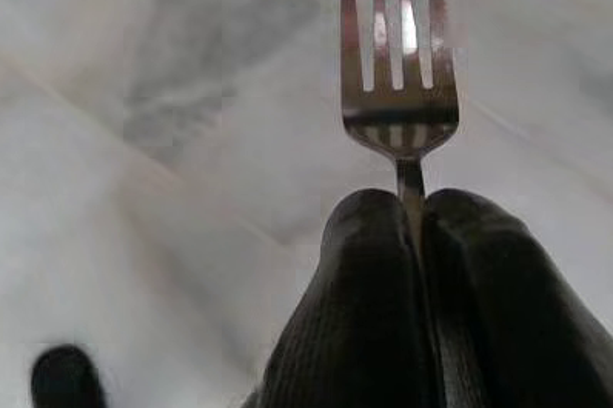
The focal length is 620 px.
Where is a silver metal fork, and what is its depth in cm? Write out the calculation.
Location: (401, 123)
Edges: (342, 102), (457, 97)
Span in the image = sqrt((457 - 342)^2 + (102 - 97)^2) = 115 px
Actual span: about 2.3 cm
Depth = focal length * actual span / span in the image = 620 * 2.3 / 115 = 12.4 cm
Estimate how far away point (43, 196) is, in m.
0.69
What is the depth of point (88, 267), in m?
0.67
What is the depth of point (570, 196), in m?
0.66
